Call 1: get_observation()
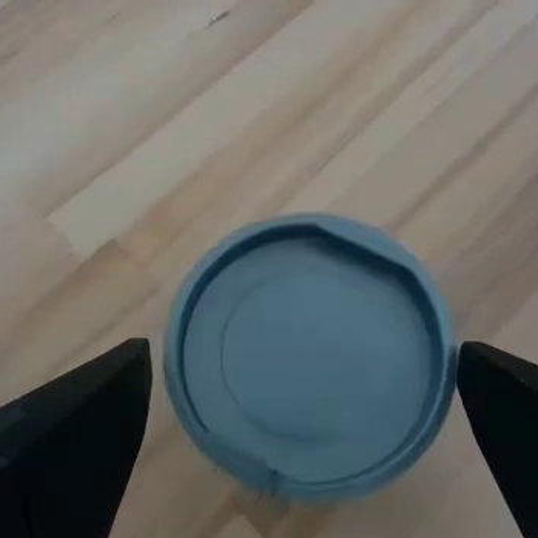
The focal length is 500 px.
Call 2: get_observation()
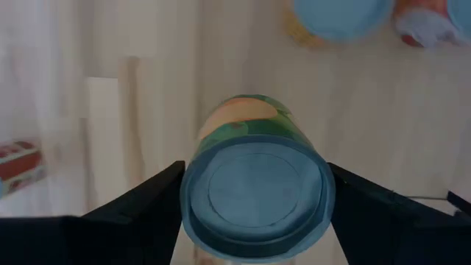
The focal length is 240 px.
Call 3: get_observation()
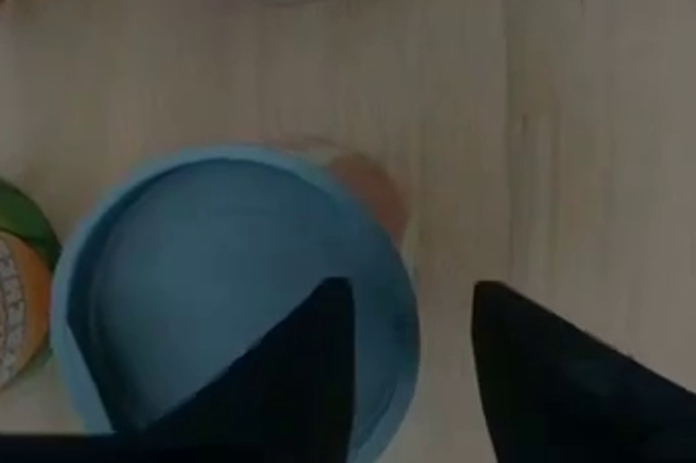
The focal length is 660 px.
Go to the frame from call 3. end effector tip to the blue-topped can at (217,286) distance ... 41 mm
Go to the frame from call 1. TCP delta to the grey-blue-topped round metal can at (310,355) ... 1 mm to the left, 2 mm up and 3 mm forward
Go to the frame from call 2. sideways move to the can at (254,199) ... 4 mm to the left
